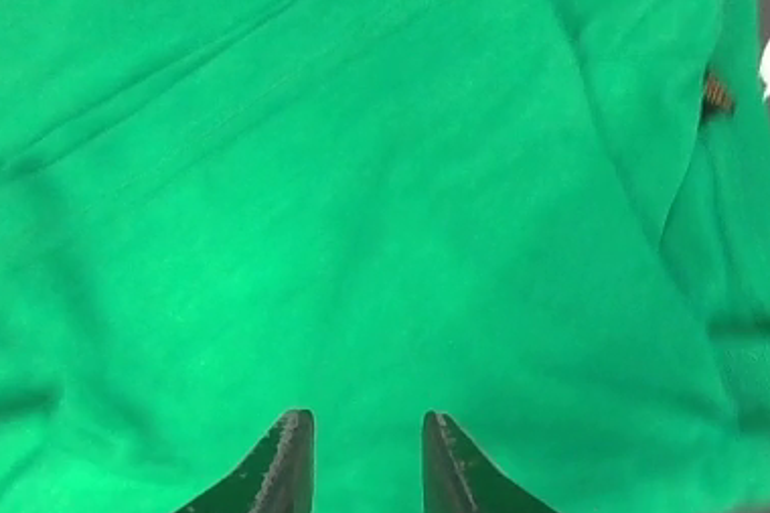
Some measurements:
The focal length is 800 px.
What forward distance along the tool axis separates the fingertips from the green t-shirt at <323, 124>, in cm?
10.9

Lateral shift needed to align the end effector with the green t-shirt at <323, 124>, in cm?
left: 1.3

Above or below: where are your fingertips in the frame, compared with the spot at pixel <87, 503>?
above

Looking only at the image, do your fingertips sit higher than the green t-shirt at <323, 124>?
no

